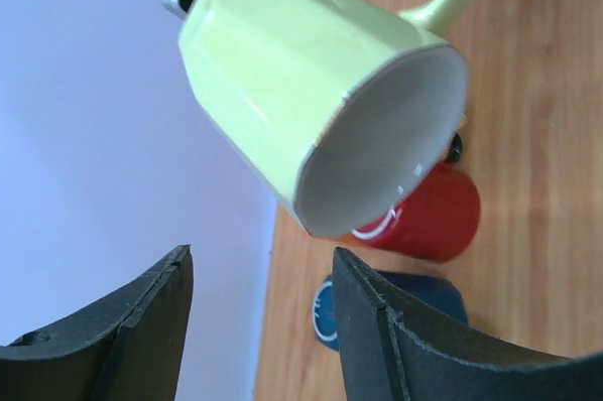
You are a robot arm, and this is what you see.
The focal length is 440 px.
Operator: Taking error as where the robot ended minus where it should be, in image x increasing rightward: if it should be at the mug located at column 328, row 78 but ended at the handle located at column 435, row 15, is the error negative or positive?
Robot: Positive.
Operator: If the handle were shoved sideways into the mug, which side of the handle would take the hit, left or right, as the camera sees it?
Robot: Left.
